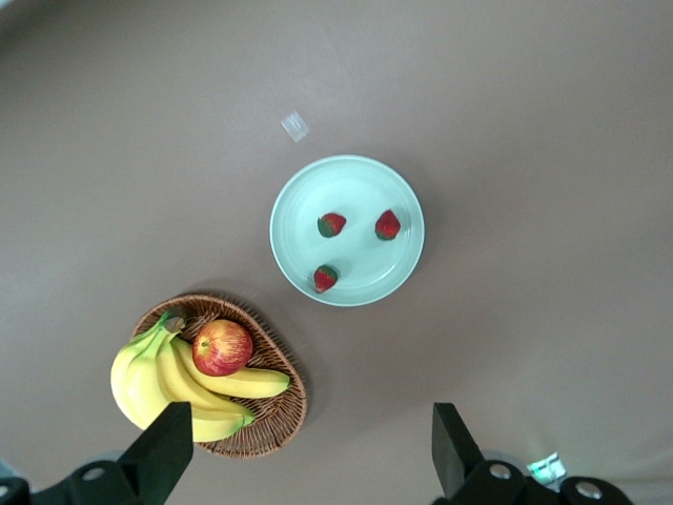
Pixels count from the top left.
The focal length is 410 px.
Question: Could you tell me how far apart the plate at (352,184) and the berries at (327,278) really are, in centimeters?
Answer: roughly 12.5 centimeters

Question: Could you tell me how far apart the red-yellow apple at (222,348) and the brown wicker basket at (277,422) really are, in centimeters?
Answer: roughly 17.8 centimeters

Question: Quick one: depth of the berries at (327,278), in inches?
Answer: roughly 20.9 inches

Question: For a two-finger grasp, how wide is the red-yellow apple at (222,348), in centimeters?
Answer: roughly 7.8 centimeters

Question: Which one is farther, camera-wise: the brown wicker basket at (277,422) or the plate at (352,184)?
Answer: the brown wicker basket

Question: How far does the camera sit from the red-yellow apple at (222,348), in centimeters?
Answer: roughly 51.8 centimeters

